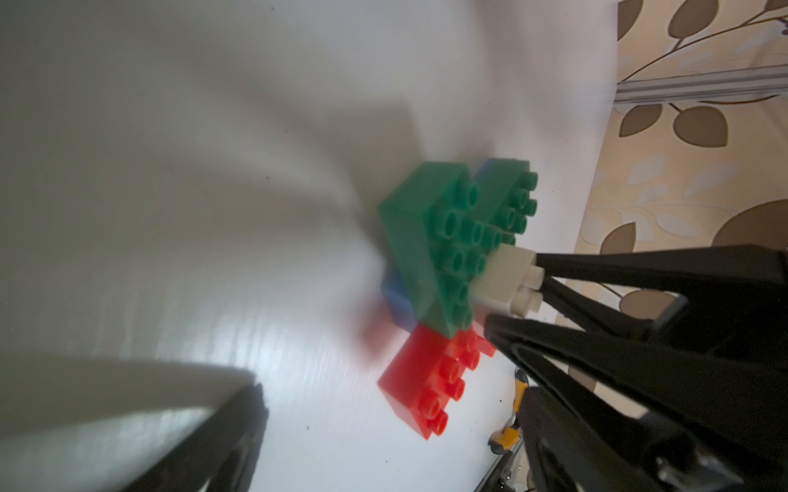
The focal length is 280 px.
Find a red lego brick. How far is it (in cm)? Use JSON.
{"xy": [420, 381], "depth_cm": 11.2}
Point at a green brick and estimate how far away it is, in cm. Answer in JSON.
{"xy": [444, 234], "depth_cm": 9.9}
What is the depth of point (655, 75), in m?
0.57
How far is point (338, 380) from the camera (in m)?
0.13
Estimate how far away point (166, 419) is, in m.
0.08
